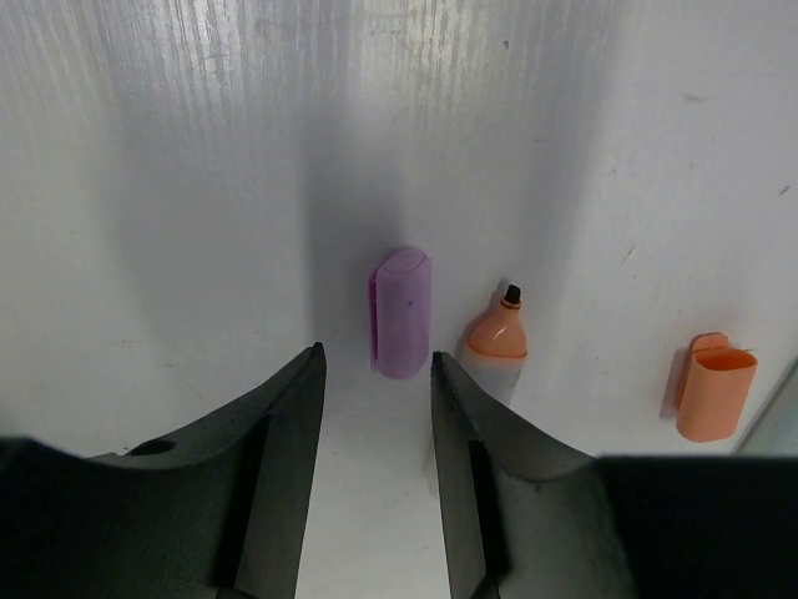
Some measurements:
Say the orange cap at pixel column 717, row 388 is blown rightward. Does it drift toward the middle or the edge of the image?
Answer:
the edge
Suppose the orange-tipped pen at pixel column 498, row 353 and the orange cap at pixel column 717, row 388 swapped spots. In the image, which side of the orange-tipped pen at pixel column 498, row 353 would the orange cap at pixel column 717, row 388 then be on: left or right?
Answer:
left
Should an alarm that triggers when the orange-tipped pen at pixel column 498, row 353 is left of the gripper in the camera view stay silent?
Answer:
yes
